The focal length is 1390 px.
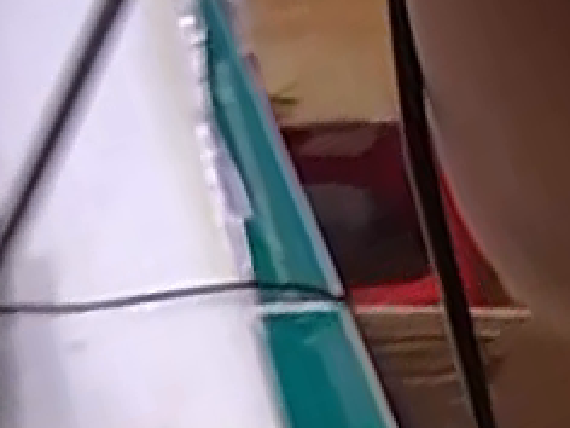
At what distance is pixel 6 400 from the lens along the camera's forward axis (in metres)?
0.543

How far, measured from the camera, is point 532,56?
1.169 ft

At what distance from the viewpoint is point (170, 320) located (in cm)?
62.5

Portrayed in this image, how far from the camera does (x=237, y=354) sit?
61.7 cm

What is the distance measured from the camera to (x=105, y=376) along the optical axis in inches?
22.82

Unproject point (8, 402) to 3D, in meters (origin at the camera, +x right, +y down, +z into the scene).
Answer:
(-0.108, 0.074, 0.544)

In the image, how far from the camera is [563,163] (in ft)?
1.271

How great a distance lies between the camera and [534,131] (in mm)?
379

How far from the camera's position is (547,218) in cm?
40.3

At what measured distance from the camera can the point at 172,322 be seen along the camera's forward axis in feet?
2.048

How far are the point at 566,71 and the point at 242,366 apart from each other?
286 mm

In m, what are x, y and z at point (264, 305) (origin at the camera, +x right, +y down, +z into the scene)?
(-0.010, 0.042, 0.651)

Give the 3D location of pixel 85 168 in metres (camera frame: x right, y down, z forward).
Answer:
(-0.144, -0.033, 0.998)
